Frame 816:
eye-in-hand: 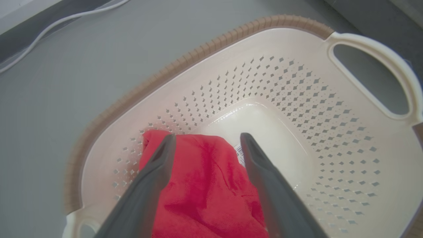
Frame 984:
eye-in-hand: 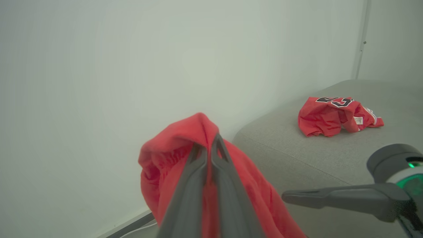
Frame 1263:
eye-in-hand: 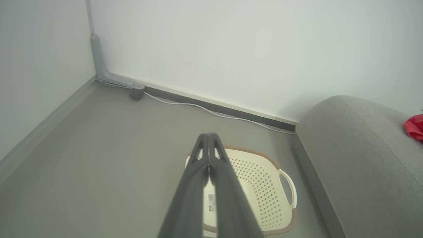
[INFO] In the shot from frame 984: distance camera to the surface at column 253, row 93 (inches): 32
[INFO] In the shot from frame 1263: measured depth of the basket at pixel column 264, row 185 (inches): 20
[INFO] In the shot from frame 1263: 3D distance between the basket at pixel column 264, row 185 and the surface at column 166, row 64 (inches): 24
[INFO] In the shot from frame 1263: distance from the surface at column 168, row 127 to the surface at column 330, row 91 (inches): 30
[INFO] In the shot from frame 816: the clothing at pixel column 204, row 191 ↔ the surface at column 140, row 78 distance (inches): 10
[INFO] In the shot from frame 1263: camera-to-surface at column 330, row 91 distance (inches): 29
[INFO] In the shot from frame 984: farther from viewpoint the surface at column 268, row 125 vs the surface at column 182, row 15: surface at column 268, row 125
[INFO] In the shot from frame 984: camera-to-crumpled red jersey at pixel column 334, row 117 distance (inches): 18
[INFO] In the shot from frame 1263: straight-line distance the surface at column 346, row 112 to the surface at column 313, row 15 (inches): 14
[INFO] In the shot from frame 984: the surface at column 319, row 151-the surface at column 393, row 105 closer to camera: surface at column 319, row 151
